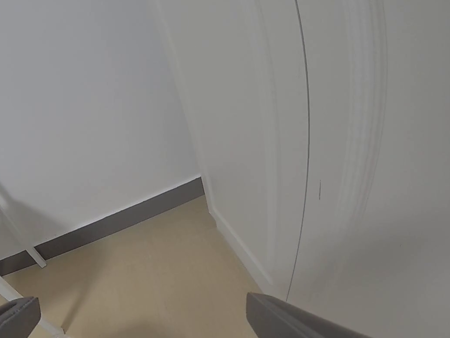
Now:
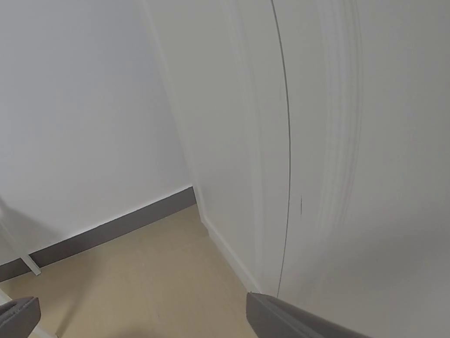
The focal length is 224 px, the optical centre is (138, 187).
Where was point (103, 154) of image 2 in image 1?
[109, 144]
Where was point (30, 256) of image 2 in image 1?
[35, 248]
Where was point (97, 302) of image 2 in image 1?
[104, 294]
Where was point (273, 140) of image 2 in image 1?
[290, 124]
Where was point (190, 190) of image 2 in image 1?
[199, 181]
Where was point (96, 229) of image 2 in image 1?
[102, 220]
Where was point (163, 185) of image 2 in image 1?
[170, 176]
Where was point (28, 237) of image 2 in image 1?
[34, 229]
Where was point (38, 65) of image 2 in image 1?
[43, 54]
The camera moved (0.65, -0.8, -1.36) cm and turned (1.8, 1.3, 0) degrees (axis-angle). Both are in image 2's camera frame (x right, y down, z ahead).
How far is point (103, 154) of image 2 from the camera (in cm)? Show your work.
Match in image 1: (109, 144)
Lens distortion: small
With the camera's turn undone = (109, 144) rotated by (-1.8, -1.3, 0) degrees = (104, 151)
Parallax in y = 151 - 154 = -3 px, too small to triangulate
Depth by eye ~ 80.1 cm
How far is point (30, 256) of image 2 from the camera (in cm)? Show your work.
Match in image 1: (35, 248)
Lens distortion: too large to triangulate
Depth by eye ~ 92.2 cm
